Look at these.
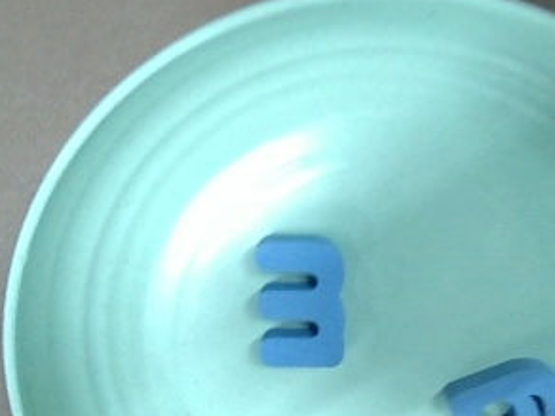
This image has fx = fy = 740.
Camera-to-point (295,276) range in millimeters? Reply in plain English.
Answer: Point (295,276) lies at roughly 207 millimeters from the camera.
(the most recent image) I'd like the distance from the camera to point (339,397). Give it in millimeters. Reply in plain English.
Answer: Point (339,397) lies at roughly 213 millimeters from the camera.
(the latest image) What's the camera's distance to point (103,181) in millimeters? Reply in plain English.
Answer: Looking through the camera, point (103,181) is about 196 millimeters away.
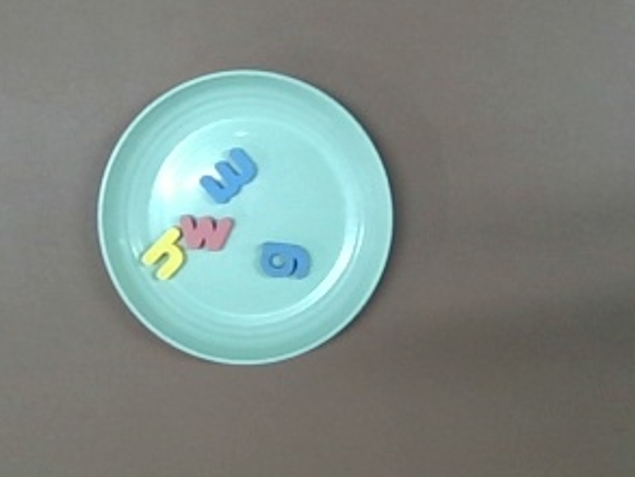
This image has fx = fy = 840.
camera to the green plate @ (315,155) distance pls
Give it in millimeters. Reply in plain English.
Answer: The distance from the camera to the green plate @ (315,155) is 584 millimeters.
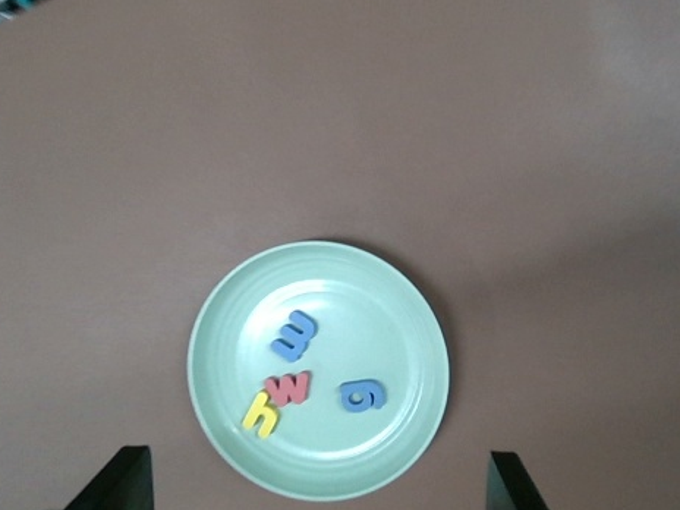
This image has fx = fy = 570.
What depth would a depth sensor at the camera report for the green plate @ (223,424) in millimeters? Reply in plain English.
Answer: The distance between the lens and the green plate @ (223,424) is 450 millimeters.
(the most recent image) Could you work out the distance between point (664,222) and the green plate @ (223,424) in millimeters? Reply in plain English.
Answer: The actual distance between point (664,222) and the green plate @ (223,424) is close to 371 millimeters.
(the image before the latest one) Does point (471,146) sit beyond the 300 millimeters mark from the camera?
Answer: yep
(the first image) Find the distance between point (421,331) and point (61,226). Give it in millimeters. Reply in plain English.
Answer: A string stretched from point (421,331) to point (61,226) would measure 101 millimeters.
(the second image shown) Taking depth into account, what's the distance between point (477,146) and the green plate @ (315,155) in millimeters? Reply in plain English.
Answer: As the crow flies, point (477,146) to the green plate @ (315,155) is 115 millimeters.
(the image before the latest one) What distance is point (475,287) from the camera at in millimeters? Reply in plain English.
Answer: Looking through the camera, point (475,287) is about 601 millimeters away.
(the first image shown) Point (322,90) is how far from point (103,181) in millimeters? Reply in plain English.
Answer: The 3D distance between point (103,181) and point (322,90) comes to 61 millimeters.
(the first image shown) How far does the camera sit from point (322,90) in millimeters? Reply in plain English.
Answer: Point (322,90) is at a depth of 191 millimeters.
